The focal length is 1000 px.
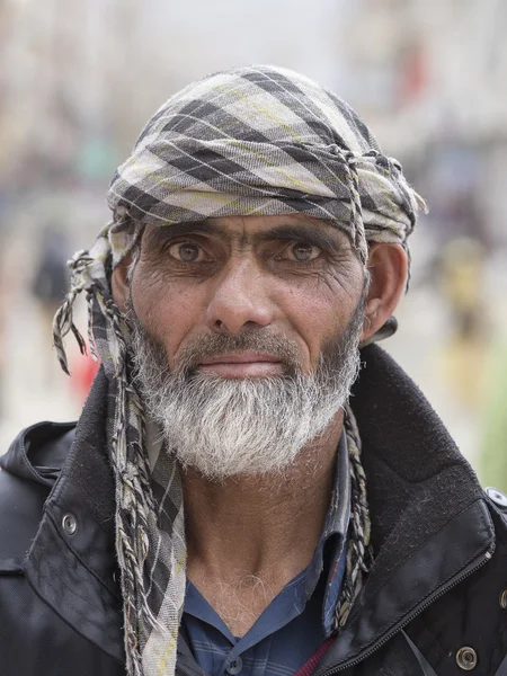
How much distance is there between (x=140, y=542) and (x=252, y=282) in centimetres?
61

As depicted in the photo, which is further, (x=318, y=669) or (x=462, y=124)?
(x=462, y=124)

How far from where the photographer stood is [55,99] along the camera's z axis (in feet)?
148

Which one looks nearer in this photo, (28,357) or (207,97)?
(207,97)

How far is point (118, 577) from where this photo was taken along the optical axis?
6.97ft

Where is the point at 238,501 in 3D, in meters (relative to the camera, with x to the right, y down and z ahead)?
(-0.04, 0.39, 2.36)

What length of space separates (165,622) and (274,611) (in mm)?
272

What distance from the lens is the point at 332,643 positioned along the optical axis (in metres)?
2.11

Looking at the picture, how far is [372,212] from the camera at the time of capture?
2.28 m

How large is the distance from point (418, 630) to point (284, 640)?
0.30 metres

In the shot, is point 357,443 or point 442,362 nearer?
point 357,443

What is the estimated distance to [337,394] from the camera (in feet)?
7.64

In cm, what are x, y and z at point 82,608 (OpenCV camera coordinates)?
(-34, 55, 202)

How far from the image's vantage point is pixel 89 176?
165 feet

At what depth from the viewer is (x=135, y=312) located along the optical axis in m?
2.35

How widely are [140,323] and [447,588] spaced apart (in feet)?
2.97

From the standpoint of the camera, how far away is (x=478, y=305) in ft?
37.9

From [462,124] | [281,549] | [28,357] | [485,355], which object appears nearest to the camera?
[281,549]

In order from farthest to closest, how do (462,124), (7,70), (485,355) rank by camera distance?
(462,124) > (7,70) > (485,355)

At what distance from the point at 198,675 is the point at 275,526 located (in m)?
0.45

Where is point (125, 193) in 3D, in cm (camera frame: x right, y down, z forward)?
(-29, -33, 225)

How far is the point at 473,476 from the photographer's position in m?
2.25

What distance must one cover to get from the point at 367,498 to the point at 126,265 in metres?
0.82
